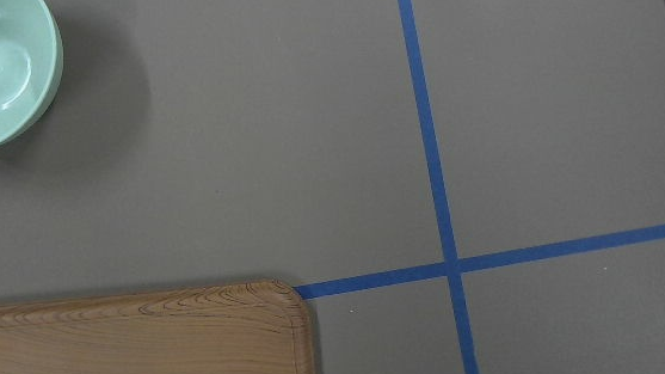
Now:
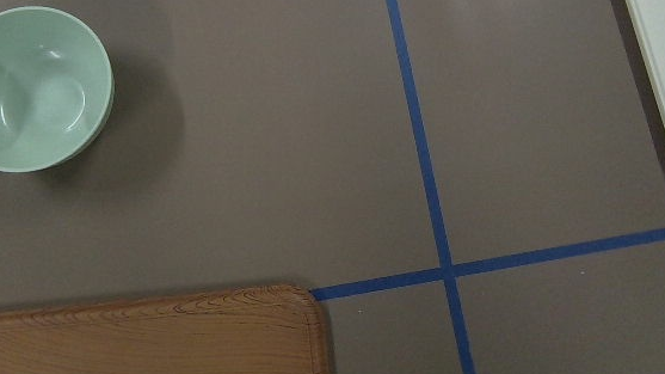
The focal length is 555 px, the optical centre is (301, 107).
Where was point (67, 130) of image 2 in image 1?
[11, 103]
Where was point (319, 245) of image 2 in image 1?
[306, 237]
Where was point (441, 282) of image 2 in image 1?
[444, 279]
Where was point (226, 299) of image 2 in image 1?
[198, 299]
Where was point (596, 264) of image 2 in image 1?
[621, 259]
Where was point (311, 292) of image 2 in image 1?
[296, 289]
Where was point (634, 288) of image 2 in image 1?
[662, 286]
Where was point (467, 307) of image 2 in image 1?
[473, 307]
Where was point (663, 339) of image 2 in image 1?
out of view
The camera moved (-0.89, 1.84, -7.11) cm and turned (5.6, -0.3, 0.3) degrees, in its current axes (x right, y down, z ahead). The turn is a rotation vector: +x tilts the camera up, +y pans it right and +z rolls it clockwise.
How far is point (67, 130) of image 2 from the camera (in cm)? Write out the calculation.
In image 1: (11, 103)
Lens distortion: small
Corrected for the turn = (11, 103) rotated by (-5.6, 0.3, -0.3) degrees = (14, 159)
Disparity in x = 14 - 67 = -53 px
Pixels from centre = 14 - 301 = -287 px
Depth = (focal length * move right - pixels from centre * move ahead) / disparity = (555 * (-0.89) - (-287) * (-7.11)) / (-53) = (-493.95 - 2040.57) / (-53) = -2534.52 / (-53) = 47.8 cm
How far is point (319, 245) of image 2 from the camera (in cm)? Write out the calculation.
In image 1: (306, 237)
Lens distortion: small
Corrected for the turn = (306, 237) rotated by (-5.6, 0.3, -0.3) degrees = (310, 296)
Disparity in y = 296 - 245 = 51 px
Pixels from centre = 296 - 107 = 189 px
Depth = (focal length * move down - pixels from centre * move ahead) / disparity = (555 * 1.84 - 189 * (-7.11)) / 51 = (1021.2 - (-1343.79)) / 51 = 2364.99 / 51 = 46.4 cm
